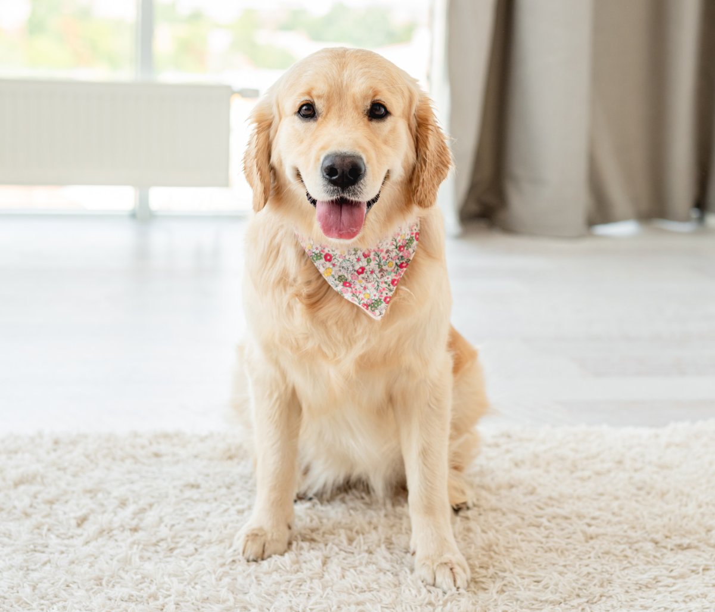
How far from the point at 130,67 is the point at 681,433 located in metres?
3.85

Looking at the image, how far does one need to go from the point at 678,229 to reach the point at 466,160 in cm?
145

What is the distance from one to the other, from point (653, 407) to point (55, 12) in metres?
3.86

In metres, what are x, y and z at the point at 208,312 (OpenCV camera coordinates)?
(-0.56, 0.02, 3.05)

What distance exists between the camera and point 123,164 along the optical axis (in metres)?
4.52

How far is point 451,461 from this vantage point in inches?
69.1

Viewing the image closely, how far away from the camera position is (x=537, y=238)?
449 cm

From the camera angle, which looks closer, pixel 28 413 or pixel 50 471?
pixel 50 471

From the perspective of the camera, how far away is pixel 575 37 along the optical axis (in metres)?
4.25

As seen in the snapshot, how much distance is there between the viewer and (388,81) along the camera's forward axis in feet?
4.83

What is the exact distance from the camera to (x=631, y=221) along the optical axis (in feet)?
16.4

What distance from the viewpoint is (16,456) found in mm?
1812

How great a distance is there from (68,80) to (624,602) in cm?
402

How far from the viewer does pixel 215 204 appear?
5.10 metres

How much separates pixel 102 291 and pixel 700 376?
2.23m

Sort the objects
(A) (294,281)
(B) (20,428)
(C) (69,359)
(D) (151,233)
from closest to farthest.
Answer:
(A) (294,281) < (B) (20,428) < (C) (69,359) < (D) (151,233)

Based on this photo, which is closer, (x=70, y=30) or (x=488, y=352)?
(x=488, y=352)

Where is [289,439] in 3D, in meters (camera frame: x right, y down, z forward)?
(-0.13, 0.26, 1.59)

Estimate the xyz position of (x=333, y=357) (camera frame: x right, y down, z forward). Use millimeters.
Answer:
(-43, 93, 1478)

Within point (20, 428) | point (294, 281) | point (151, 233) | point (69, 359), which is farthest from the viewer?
point (151, 233)

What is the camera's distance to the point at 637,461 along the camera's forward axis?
1.90 meters

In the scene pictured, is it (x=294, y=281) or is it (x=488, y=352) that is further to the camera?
(x=488, y=352)

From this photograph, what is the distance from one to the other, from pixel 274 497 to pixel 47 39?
386 cm
